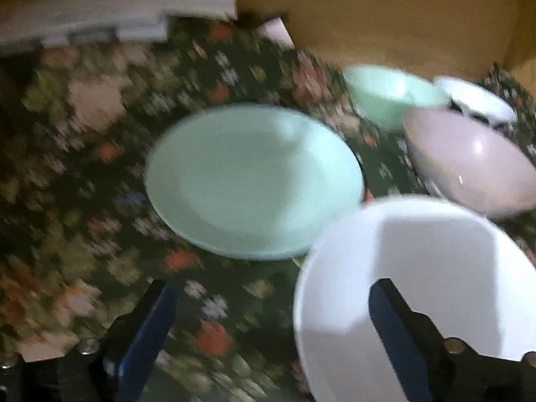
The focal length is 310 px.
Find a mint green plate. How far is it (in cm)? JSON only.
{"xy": [245, 180], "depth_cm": 26.8}
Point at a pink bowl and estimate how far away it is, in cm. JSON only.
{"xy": [466, 162], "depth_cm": 29.5}
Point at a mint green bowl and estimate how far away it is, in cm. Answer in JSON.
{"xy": [371, 96], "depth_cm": 32.0}
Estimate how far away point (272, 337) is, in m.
0.169
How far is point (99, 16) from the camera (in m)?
0.181
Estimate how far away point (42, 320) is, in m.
0.155
